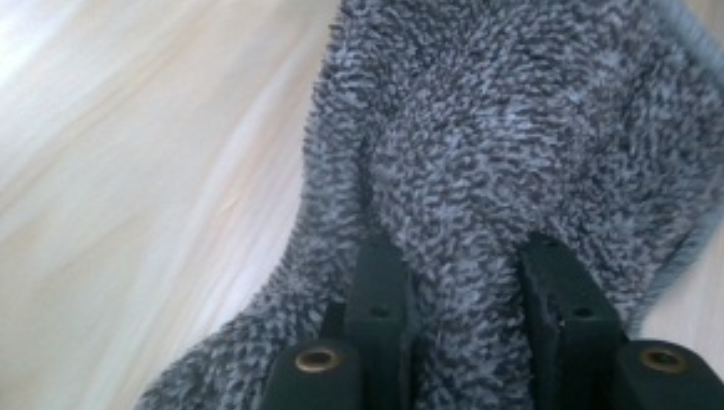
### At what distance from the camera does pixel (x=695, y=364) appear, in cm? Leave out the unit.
6.2

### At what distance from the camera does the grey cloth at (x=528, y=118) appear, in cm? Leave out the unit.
9.3

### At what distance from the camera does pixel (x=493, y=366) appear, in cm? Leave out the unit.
7.9

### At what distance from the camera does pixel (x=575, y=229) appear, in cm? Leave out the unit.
9.5

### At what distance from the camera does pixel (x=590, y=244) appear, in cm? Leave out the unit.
9.5

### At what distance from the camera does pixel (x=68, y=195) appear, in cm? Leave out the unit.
13.6

